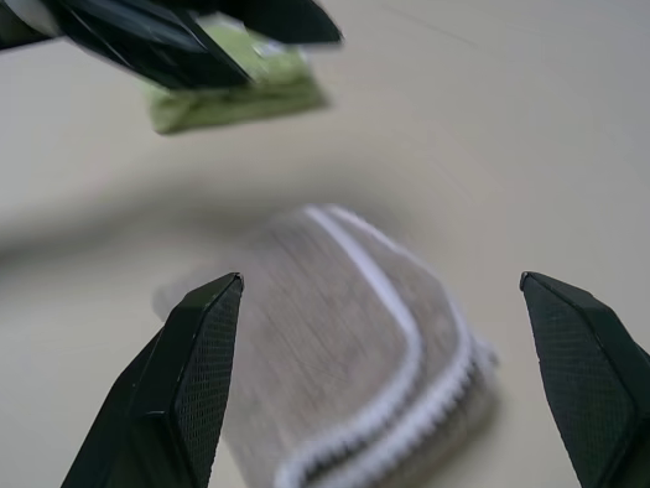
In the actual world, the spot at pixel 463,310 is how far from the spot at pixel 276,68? 0.267 m or so.
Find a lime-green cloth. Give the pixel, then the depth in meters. 239,108, 0.445 m
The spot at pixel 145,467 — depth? The spot at pixel 145,467 sits about 0.079 m away.
